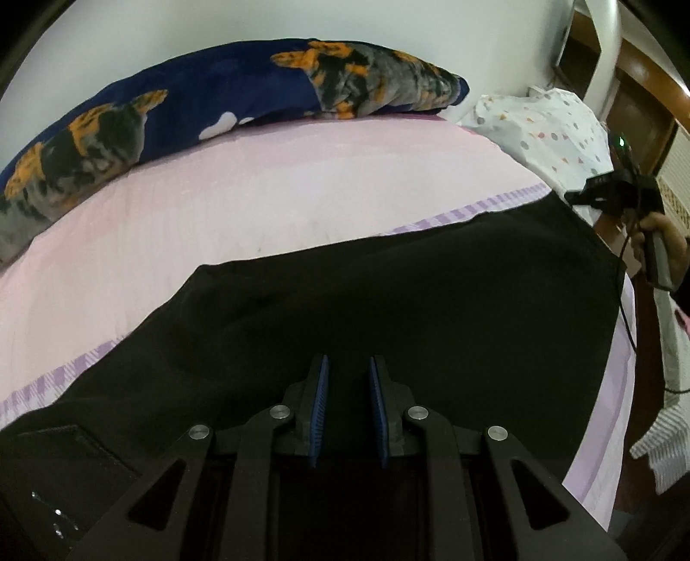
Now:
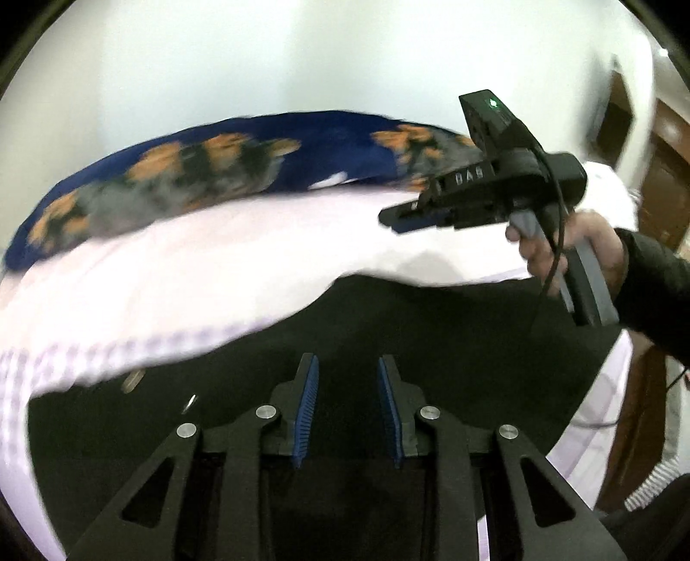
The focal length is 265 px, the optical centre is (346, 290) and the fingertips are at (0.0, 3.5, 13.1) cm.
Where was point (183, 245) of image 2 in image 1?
[54, 257]
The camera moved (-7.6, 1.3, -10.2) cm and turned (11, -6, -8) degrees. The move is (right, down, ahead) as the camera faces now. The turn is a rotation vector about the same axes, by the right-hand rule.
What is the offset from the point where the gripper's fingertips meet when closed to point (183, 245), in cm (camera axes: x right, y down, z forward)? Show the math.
In image 1: (54, 257)
Lens distortion: too large to triangulate
Estimated depth ≈ 27.7 cm
Right of the camera ≈ -19.9 cm
Down from the camera ≈ -5.5 cm
Offset = (right, down, depth) - fingertips = (-19.9, -5.5, 27.7) - (0.0, 3.5, 13.1) = (-19.9, -9.0, 14.6) cm
Between the fingers? no
